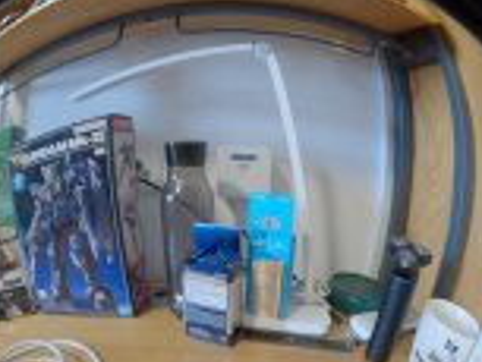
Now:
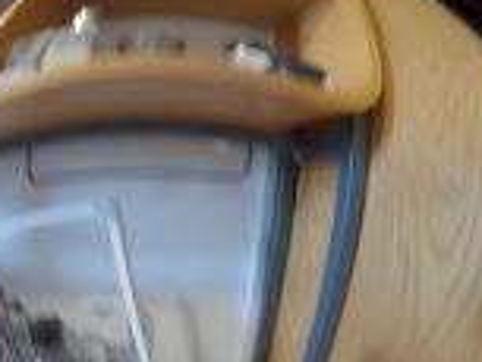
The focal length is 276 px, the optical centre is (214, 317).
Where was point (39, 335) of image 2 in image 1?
[180, 152]
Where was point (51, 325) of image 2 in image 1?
[196, 144]
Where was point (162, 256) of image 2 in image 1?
[300, 124]
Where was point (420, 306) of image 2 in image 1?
out of view
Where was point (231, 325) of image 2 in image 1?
[366, 207]
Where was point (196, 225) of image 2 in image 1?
[330, 102]
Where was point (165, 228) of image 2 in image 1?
[301, 100]
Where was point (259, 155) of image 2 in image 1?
[372, 61]
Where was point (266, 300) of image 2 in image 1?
[400, 178]
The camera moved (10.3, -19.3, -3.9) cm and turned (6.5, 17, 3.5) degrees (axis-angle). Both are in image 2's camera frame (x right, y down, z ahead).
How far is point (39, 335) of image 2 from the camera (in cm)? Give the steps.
Same point in image 1: (180, 152)
Lens distortion: too large to triangulate
Depth by eye: about 33.4 cm
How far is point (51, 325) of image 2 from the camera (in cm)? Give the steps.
Same point in image 1: (196, 144)
Lens distortion: too large to triangulate
Depth by eye: about 34.1 cm
